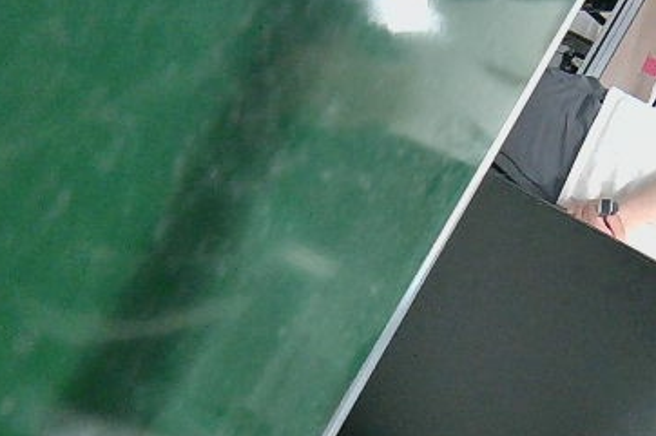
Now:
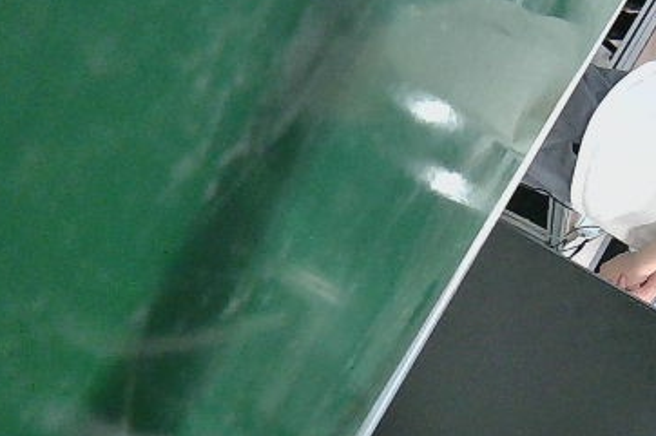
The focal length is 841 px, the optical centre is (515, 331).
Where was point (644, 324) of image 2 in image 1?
[643, 278]
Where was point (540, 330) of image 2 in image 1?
[532, 287]
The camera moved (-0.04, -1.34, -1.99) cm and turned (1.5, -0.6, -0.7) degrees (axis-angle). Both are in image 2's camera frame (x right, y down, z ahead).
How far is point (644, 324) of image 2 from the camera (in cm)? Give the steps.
Same point in image 1: (643, 278)
Lens distortion: small
Without the rotation = (643, 278) rotated by (-1.5, 0.6, 0.7) degrees = (652, 302)
Parallax in y = 302 − 324 = -22 px
Pixels from centre = 302 − 331 = -29 px
Depth = (focal length × move down − pixels from centre × move ahead) / parallax = (841 × (-1.34) − (-29) × (-1.99)) / (-22) = (-1126.94 − 57.71) / (-22) = -1184.65 / (-22) = 53.8 cm
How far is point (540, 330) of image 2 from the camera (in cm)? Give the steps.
Same point in image 1: (532, 287)
Lens distortion: small
Without the rotation = (532, 287) rotated by (-1.5, 0.6, 0.7) degrees = (541, 309)
Parallax in y = 309 − 330 = -21 px
Pixels from centre = 309 − 331 = -22 px
Depth = (focal length × move down − pixels from centre × move ahead) / parallax = (841 × (-1.34) − (-22) × (-1.99)) / (-21) = (-1126.94 − 43.78) / (-21) = -1170.72 / (-21) = 55.7 cm
